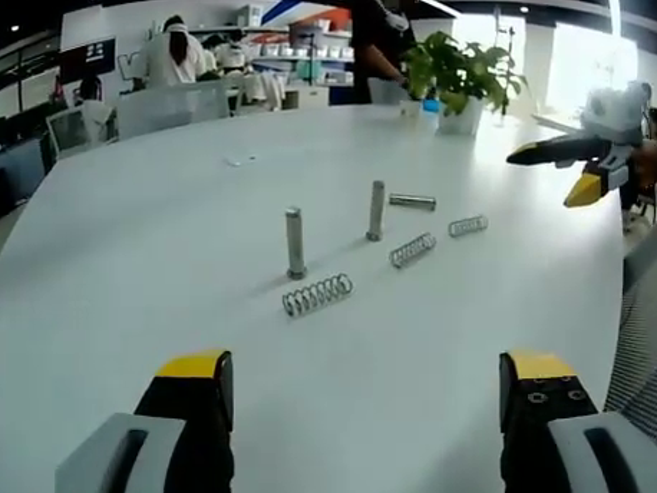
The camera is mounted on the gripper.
**Question:** What's the distance from my viewpoint to the potted plant?
**Answer:** Roughly 0.63 metres

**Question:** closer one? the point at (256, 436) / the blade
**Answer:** I can't see the blade here.

